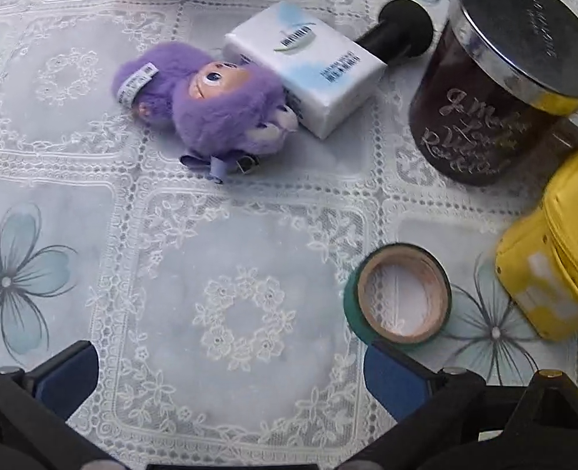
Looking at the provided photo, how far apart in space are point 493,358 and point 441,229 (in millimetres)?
72

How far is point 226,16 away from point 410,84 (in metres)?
0.126

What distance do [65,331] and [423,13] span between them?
266mm

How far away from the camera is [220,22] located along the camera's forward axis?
259mm

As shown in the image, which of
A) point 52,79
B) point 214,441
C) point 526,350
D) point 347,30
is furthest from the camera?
point 347,30

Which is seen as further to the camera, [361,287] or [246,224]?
[246,224]

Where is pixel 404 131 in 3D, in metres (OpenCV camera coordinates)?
(0.067, -0.059, 0.242)

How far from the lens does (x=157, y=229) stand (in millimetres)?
208

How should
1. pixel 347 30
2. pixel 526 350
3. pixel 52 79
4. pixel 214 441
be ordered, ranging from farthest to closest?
pixel 347 30
pixel 52 79
pixel 526 350
pixel 214 441

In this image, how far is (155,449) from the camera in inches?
6.82

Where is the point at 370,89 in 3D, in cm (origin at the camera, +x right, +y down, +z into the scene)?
(4.7, -8.1, 23.5)

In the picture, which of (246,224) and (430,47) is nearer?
(246,224)

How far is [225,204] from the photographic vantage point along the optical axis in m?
0.215

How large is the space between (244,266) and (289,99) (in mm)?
89

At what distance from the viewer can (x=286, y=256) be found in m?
0.210

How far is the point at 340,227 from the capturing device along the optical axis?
0.217 m

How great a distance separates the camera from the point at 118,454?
0.558 ft

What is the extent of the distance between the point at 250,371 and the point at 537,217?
0.487ft

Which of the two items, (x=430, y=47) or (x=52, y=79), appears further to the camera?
(x=430, y=47)

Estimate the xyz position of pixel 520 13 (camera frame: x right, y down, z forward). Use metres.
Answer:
(0.106, -0.097, 0.159)

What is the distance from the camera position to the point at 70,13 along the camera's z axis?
0.840 feet

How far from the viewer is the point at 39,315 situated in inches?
7.37

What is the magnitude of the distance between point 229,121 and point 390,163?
0.093 metres
